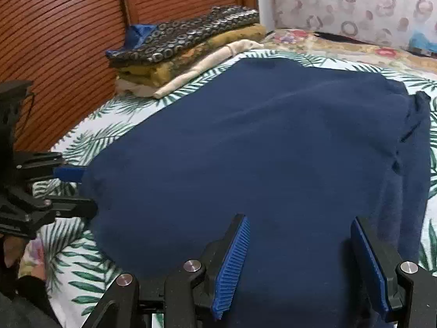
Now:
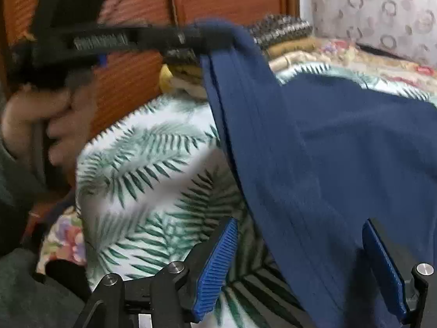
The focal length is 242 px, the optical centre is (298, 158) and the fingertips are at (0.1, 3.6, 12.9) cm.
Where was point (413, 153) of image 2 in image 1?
[356, 126]
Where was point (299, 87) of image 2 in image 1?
[239, 73]
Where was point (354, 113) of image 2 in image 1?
[292, 92]
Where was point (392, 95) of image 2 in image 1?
[337, 71]
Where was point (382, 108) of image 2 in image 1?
[323, 84]
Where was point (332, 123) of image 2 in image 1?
[268, 104]
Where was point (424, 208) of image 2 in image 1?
[368, 185]
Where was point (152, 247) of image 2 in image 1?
[90, 252]
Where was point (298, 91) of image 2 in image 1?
[238, 77]
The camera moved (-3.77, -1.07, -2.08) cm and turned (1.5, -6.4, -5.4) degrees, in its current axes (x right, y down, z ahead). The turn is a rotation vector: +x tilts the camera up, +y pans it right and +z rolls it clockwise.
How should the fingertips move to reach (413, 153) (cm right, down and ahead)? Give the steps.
Same point in image 1: (356, 126)
Lens distortion: too large to triangulate
Depth by eye ~ 19.9 cm
Right of the camera ~ 10.3 cm
Down from the camera ~ -0.4 cm
From the fingertips = (right, down, depth) - fingertips = (10.3, -0.4, 19.9) - (0.1, 3.6, 12.9) = (10.2, -4.0, 7.0) cm
Between the fingers? no
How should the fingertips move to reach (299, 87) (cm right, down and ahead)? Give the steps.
Same point in image 1: (239, 73)
Lens distortion: too large to triangulate
Depth by eye ~ 34.1 cm
Right of the camera ~ 0.1 cm
Down from the camera ~ -10.2 cm
From the fingertips = (right, down, depth) - fingertips = (0.1, -10.2, 34.1) - (0.1, 3.6, 12.9) = (0.0, -13.8, 21.2) cm
Between the fingers? no
